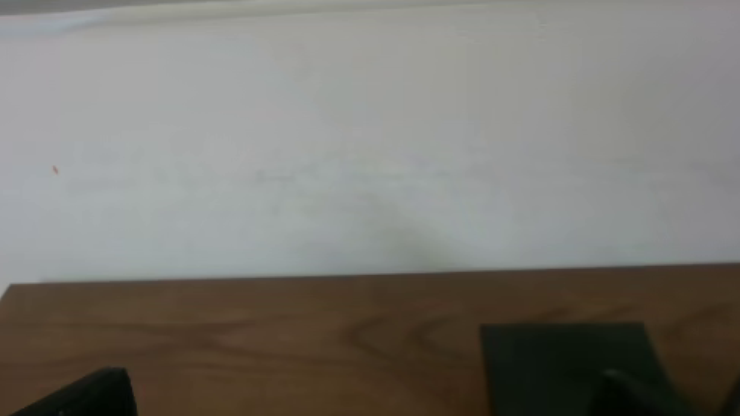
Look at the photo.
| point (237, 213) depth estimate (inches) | 26.7 |
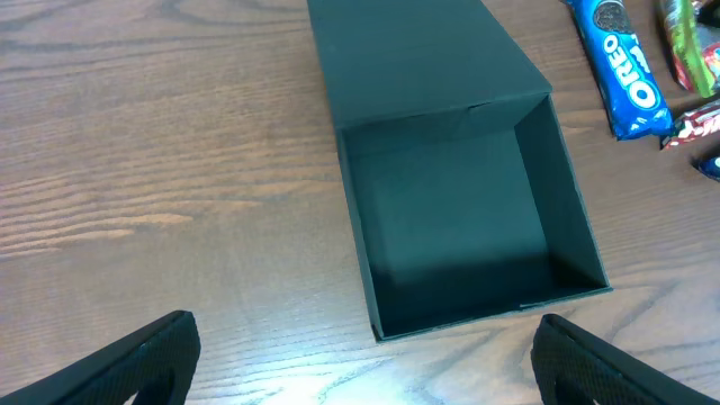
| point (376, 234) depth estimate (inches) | 15.1 |
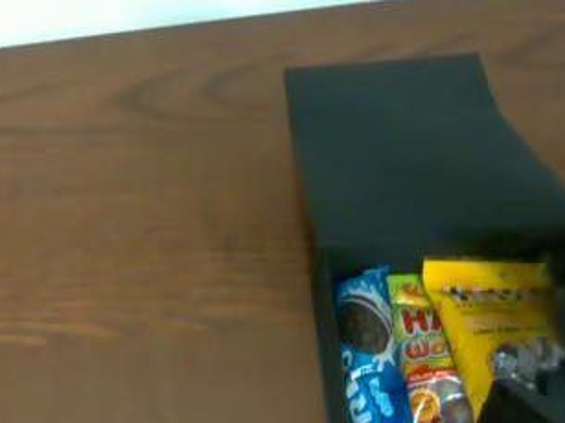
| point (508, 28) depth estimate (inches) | 26.3 |
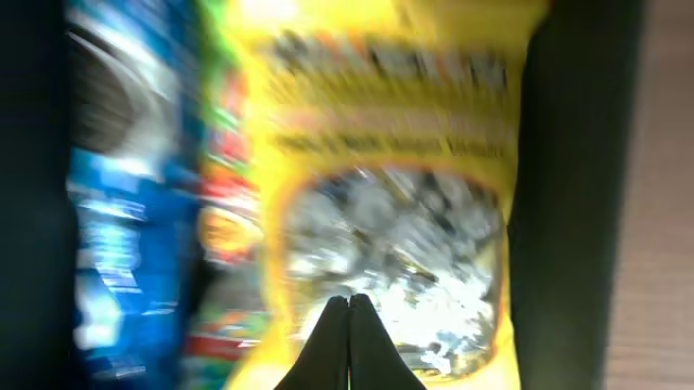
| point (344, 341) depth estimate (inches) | 2.8 |
